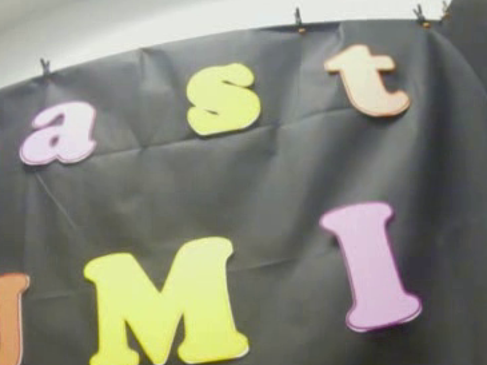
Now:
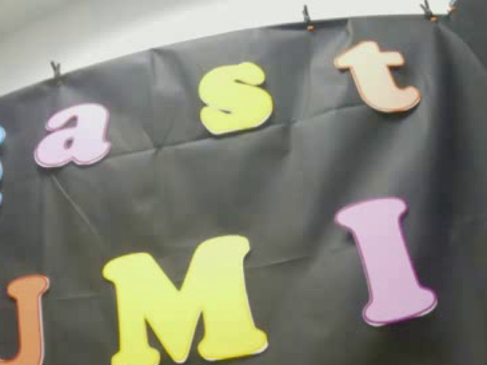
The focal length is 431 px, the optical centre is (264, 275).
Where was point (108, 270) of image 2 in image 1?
[89, 270]
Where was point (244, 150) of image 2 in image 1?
[231, 151]
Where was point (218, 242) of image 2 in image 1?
[201, 244]
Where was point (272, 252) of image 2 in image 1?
[256, 254]
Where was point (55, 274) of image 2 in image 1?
[36, 273]
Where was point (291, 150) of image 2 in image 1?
[278, 152]
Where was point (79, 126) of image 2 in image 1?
[65, 124]
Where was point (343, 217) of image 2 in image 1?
[328, 221]
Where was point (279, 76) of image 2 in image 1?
[268, 78]
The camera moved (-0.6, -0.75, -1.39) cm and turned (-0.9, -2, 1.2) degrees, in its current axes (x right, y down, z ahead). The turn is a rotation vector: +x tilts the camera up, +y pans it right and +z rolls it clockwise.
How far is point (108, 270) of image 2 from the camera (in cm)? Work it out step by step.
In image 1: (89, 270)
Lens distortion: too large to triangulate
Depth by eye ~ 98.2 cm
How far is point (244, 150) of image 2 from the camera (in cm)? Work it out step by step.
In image 1: (231, 151)
Lens distortion: too large to triangulate
Depth by eye ~ 100.7 cm
